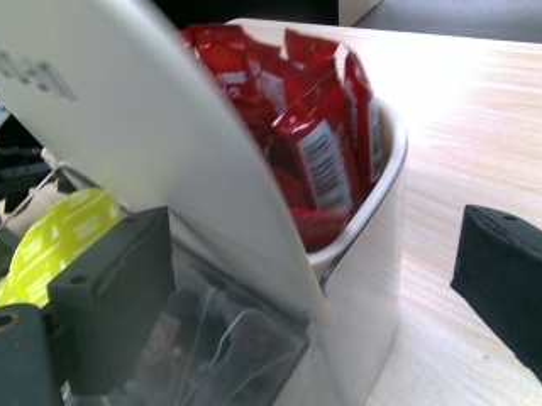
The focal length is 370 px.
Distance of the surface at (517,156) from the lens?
Approx. 26.6 cm.
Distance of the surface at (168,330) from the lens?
Approx. 12.8 cm.
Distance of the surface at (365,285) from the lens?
Approx. 11.5 cm.
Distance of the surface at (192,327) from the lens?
Approx. 12.7 cm.
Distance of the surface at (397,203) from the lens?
Approx. 11.7 cm.
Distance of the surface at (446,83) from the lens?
Approx. 34.4 cm.
